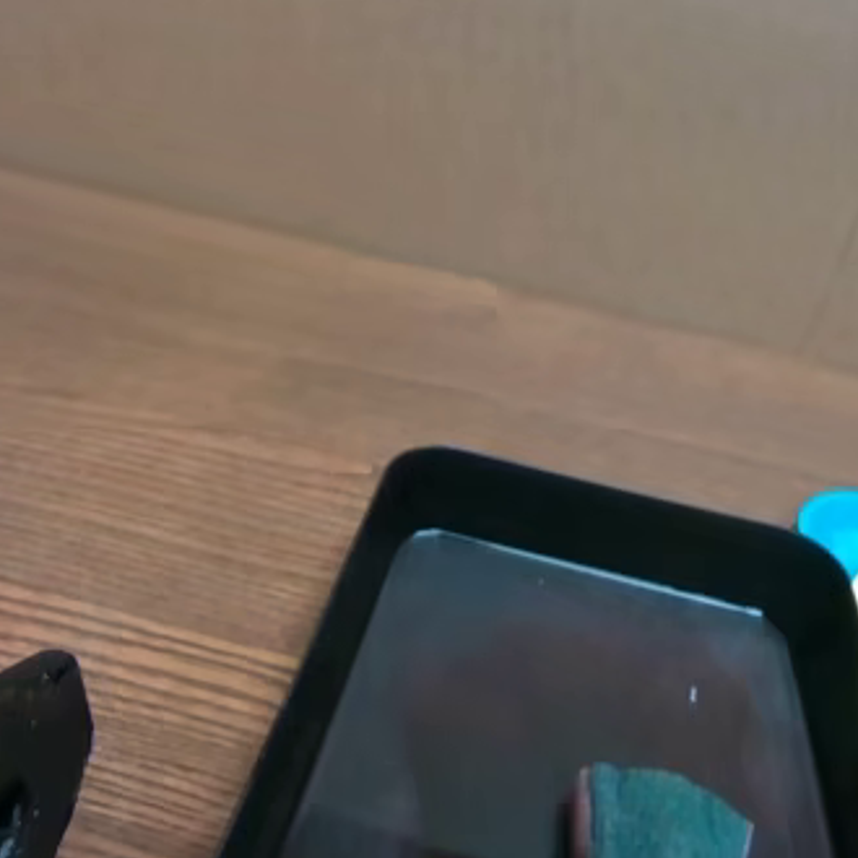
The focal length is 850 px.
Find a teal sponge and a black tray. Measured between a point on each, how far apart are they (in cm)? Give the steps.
Teal sponge: at (648, 822), depth ≈ 23.9 cm
Black tray: at (544, 643), depth ≈ 32.6 cm
Offset in the image plane ≈ 3.6 cm
Depth offset = 32.6 − 23.9 = 8.7 cm
Distance = √(offset in the image plane² + depth offset²) = √(3.6² + 8.7²) = 9.4 cm
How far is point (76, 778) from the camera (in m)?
0.095
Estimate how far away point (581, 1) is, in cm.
53.1
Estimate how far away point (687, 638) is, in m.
0.344
